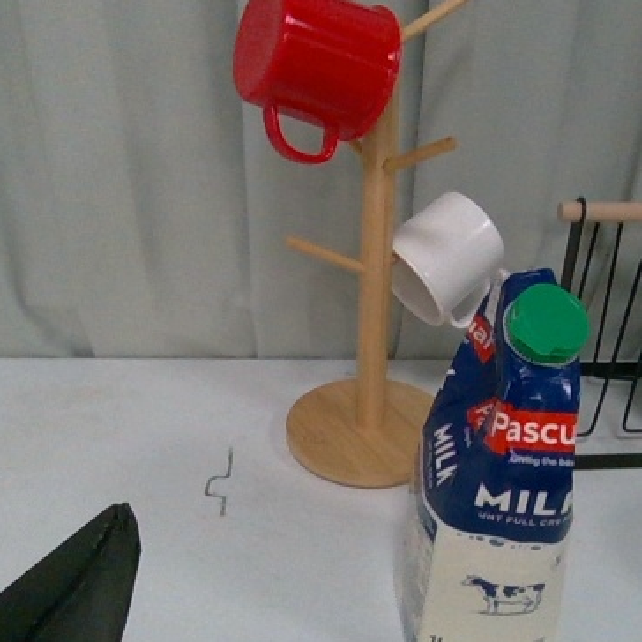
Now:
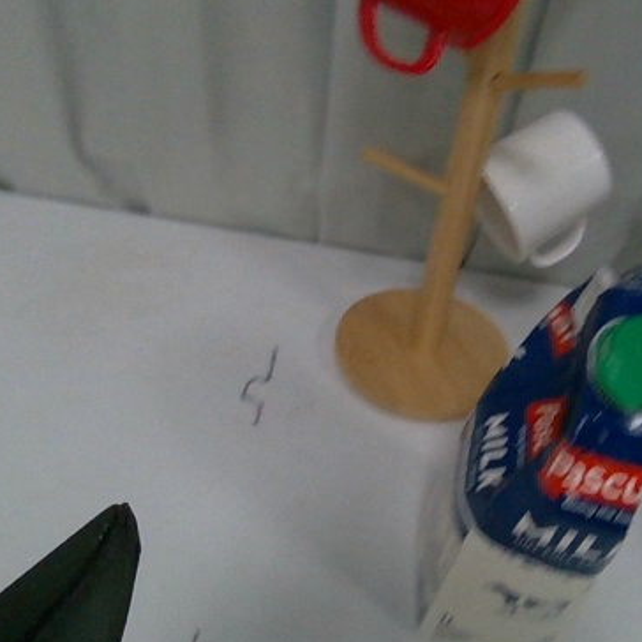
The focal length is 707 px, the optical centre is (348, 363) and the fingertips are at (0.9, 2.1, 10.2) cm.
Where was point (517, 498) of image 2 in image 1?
[471, 472]
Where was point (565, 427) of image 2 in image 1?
[497, 395]
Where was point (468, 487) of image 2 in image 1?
[428, 488]
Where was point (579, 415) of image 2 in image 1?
[505, 380]
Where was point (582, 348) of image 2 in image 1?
[498, 333]
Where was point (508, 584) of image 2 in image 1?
[484, 574]
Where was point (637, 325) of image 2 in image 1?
[535, 292]
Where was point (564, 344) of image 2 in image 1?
[486, 349]
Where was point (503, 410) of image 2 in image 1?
[447, 421]
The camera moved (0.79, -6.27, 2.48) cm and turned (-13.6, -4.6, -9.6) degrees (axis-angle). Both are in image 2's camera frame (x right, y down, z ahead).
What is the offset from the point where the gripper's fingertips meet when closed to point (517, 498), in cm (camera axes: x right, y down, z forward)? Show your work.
Same point in image 1: (471, 472)
Lens distortion: small
Corrected for the turn = (471, 472) rotated by (13.6, 4.6, 9.6) degrees = (523, 328)
Disparity in y = 328 - 498 = -170 px
Pixels from centre = 328 - 363 = -35 px
Depth = (focal length * move down - pixels from centre * move ahead) / disparity = (707 * (-6.27) - (-35) * 2.48) / (-170) = (-4432.89 - (-86.8)) / (-170) = -4346.09 / (-170) = 25.6 cm
Right of the camera = (x - centre x) * depth / focal length = (517 - 348) * 25.6 / 707 = 6.1 cm
Down from the camera = (y - centre y) * depth / focal length = (498 - 363) * 25.6 / 707 = 4.9 cm
From the fingertips = (right, down, depth) - fingertips = (6.1, 4.9, 25.6) - (0.9, 2.1, 10.2) = (5.2, 2.8, 15.4) cm
Would closing now pinch that exact spot? no
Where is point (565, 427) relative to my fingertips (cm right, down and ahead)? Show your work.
Same point in image 1: (497, 395)
Lens distortion: small
Corrected for the turn = (497, 395) rotated by (13.6, 4.6, 9.6) degrees = (566, 256)
Disparity in y = 256 - 427 = -171 px
Pixels from centre = 256 - 363 = -107 px
Depth = (focal length * move down - pixels from centre * move ahead) / disparity = (707 * (-6.27) - (-107) * 2.48) / (-171) = (-4432.89 - (-265.36)) / (-171) = -4167.53 / (-171) = 24.4 cm
Right of the camera = (x - centre x) * depth / focal length = (565 - 348) * 24.4 / 707 = 7.5 cm
Down from the camera = (y - centre y) * depth / focal length = (427 - 363) * 24.4 / 707 = 2.2 cm
From the fingertips = (right, down, depth) - fingertips = (7.5, 2.2, 24.4) - (0.9, 2.1, 10.2) = (6.6, 0.1, 14.2) cm
Would closing now pinch that exact spot? no
